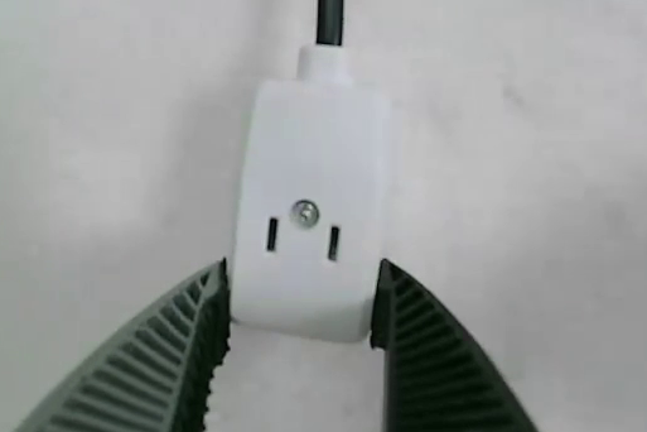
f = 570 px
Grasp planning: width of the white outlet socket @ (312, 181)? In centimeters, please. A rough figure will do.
It's about 3 cm across.

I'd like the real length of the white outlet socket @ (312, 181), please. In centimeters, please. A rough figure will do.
Approximately 6 cm.

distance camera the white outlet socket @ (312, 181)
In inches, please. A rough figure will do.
Estimated at 4 in.

